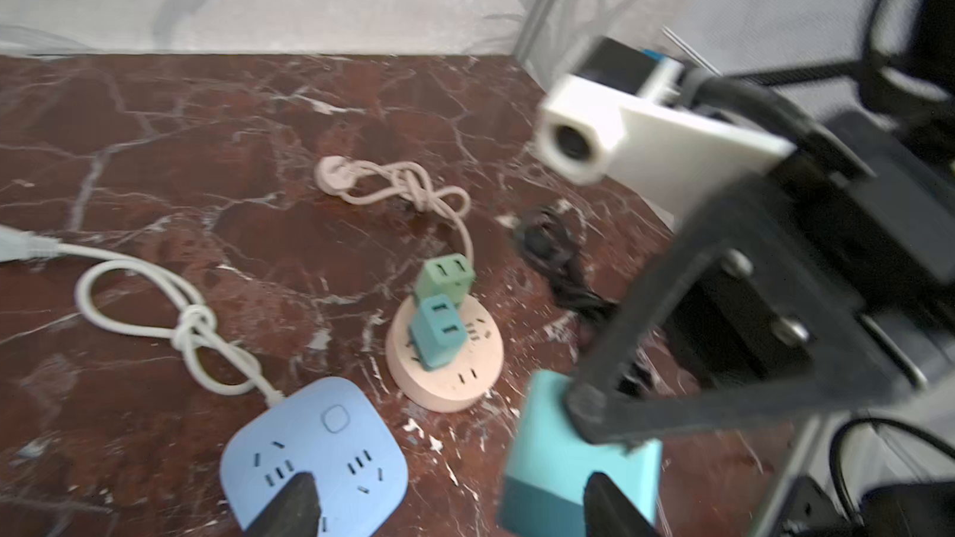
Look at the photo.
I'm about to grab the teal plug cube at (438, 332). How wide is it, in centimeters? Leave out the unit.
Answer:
4.3
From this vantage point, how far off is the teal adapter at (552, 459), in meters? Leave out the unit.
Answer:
0.113
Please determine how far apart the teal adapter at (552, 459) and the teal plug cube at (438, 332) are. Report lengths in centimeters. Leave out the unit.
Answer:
18.3
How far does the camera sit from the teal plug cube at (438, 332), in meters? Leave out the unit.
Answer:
0.292
